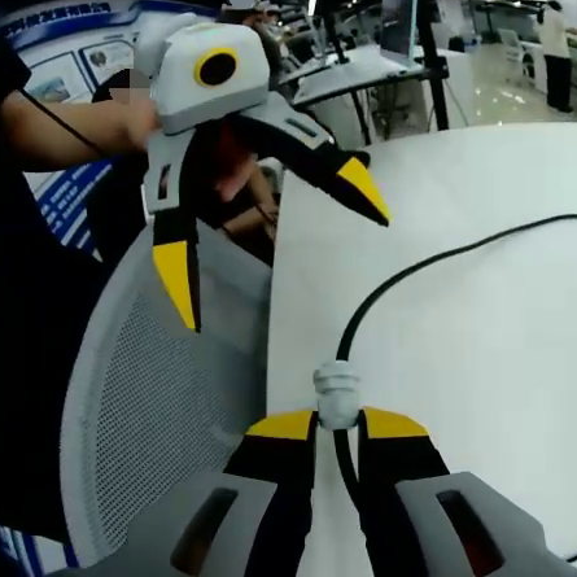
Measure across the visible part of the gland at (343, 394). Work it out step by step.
Physical size ≈ 1.9 cm
Edges: (316, 397), (358, 393)
Size in the image = sqrt((358 - 316)^2 + (397 - 393)^2) = 42 px
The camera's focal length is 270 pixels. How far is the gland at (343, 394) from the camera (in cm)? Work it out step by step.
Distance = focal length * physical size / size in the image = 270 * 1.9 / 42 = 12.2 cm
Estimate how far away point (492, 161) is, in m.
0.383
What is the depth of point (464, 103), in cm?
152.5
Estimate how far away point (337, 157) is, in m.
0.168
